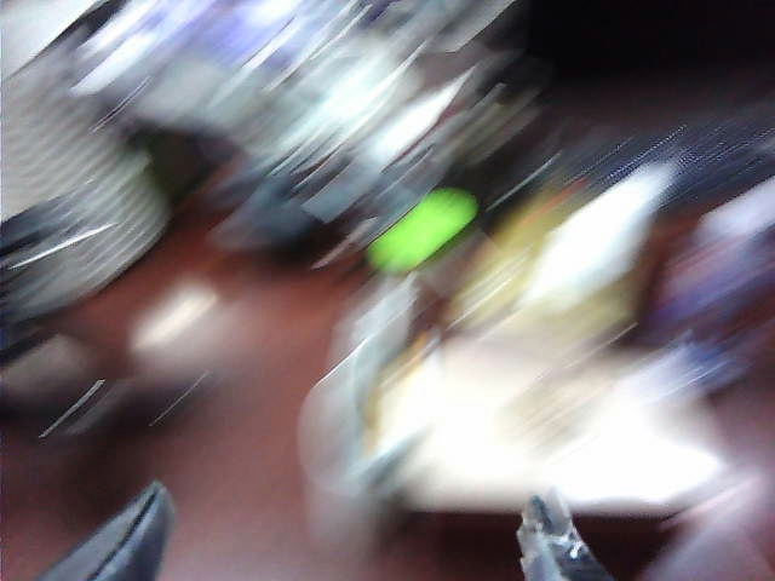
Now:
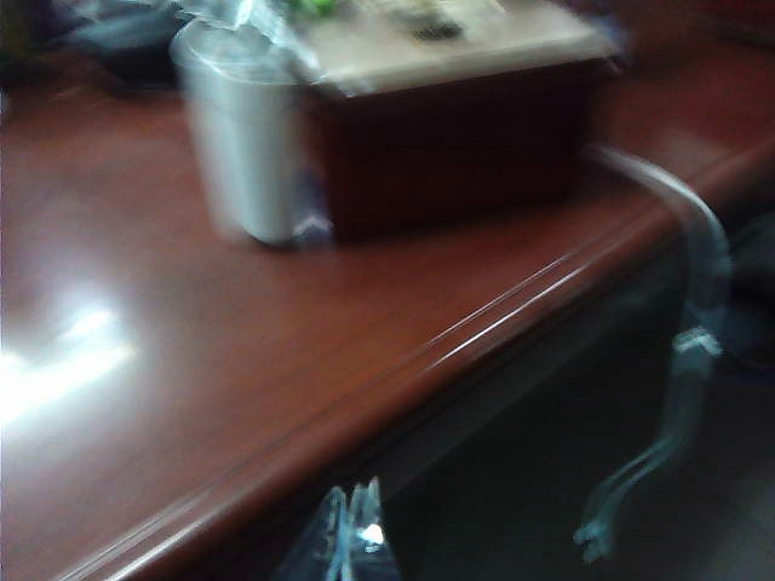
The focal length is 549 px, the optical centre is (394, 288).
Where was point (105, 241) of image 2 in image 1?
[218, 490]
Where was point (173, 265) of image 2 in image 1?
[267, 549]
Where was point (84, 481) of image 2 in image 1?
out of view
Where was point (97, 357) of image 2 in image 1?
out of view
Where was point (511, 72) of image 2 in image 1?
[599, 520]
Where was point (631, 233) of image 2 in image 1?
out of view
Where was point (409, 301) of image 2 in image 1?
out of view
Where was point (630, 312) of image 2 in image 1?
out of view
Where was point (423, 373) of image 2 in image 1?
out of view
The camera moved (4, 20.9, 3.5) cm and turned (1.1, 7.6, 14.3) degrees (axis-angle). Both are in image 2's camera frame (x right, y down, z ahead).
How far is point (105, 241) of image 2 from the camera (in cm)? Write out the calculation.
Match in image 1: (218, 490)
Lens distortion: small
Corrected for the turn = (218, 490) rotated by (-1.1, -7.6, -14.3) degrees = (194, 561)
Parallax in y = 561 - 241 = 320 px
Pixels from centre = 561 - 288 = 273 px
Depth = (focal length * move down - pixels from centre * move ahead) / parallax = (549 * 20.9 - 273 * 3.5) / 320 = (11474.1 - 955.5) / 320 = 10518.6 / 320 = 32.9 cm
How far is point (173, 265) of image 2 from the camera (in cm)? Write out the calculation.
Match in image 1: (267, 549)
Lens distortion: small
Corrected for the turn = (267, 549) rotated by (-1.1, -7.6, -14.3) degrees = (261, 604)
Parallax in y = 604 - 265 = 339 px
Pixels from centre = 604 - 288 = 316 px
Depth = (focal length * move down - pixels from centre * move ahead) / parallax = (549 * 20.9 - 316 * 3.5) / 339 = (11474.1 - 1106) / 339 = 10368.1 / 339 = 30.6 cm
